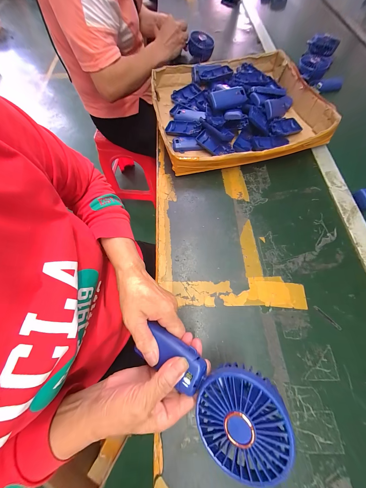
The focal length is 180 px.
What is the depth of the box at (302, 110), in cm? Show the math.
Endpoints: (157, 132), (333, 105)
True span ≈ 47.1 cm
Span in pixels = √((333 - 157)² + (132 - 105)²) = 178 px
Depth = focal length · true span / span in pixels = 180 · 47.1 / 178 = 47.6 cm
